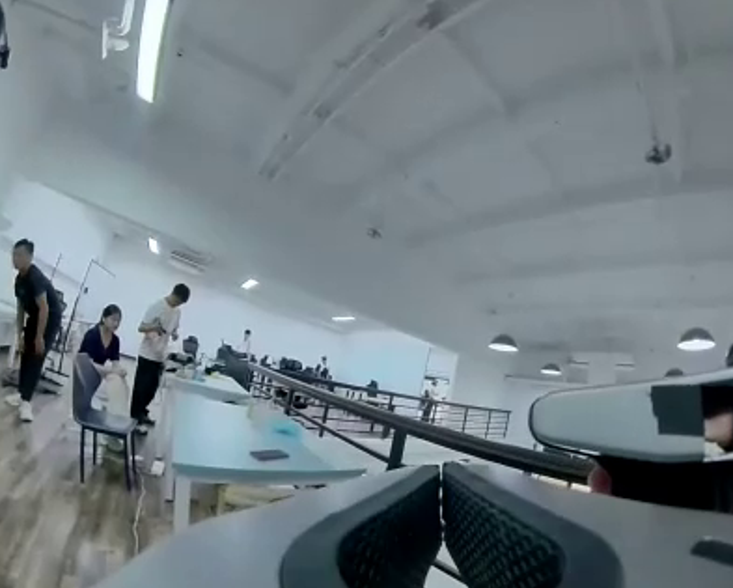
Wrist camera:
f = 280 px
Of the two, the spot at <457, 109> and the spot at <485, 161>, which is closest to the camera?

The spot at <457, 109>

Next: the spot at <648, 226> or the spot at <558, 118>, which is closer to the camera?

The spot at <558, 118>

Of the two, the spot at <252, 126> and the spot at <622, 118>, which one is farther back?

The spot at <252, 126>

Say the depth of the spot at <275, 133>. In feet, please.

Roughly 9.8 feet

what is distance between the spot at <648, 226> and the spot at <457, 109>
In feet, please.

Roughly 9.1 feet

Report the point-to-point distance between the spot at <558, 118> and the spot at <252, 126>. In feet, please.

Roughly 10.0 feet

